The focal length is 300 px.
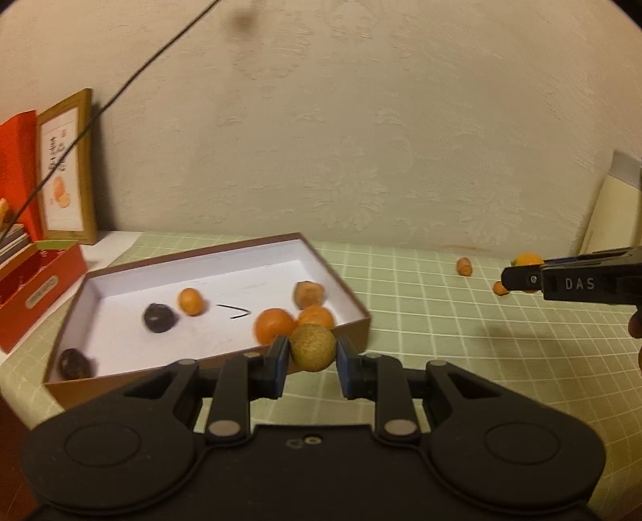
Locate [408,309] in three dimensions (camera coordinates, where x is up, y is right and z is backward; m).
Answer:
(-0.046, 0.116, -0.358)

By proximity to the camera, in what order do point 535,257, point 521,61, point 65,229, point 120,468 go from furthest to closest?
point 65,229
point 521,61
point 535,257
point 120,468

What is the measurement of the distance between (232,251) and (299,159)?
0.193m

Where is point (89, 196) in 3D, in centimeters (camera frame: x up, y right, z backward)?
(16.2, -48.1, -49.0)

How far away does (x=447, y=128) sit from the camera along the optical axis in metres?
0.405

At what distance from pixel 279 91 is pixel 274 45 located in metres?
0.084

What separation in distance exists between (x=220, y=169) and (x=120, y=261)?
24.9 cm

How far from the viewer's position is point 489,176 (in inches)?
16.86

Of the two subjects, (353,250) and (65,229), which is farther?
(65,229)

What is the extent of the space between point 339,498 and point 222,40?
0.571 m

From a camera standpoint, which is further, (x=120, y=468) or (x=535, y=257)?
(x=535, y=257)

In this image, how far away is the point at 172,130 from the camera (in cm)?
47.1

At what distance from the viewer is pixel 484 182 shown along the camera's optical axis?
43.6 cm

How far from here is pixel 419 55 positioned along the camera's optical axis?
0.352 meters

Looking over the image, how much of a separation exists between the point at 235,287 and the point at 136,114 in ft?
1.394

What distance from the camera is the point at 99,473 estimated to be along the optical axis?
3.6 cm

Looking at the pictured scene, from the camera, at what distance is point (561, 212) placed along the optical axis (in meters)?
0.422

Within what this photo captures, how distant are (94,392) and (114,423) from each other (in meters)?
0.221

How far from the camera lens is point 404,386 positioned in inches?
3.18

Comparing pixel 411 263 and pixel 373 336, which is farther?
pixel 411 263

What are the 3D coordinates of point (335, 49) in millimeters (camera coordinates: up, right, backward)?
(346, 32, -370)

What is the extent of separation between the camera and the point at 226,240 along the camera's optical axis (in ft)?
1.656

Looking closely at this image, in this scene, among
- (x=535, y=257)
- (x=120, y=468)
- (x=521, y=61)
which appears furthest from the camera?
(x=521, y=61)
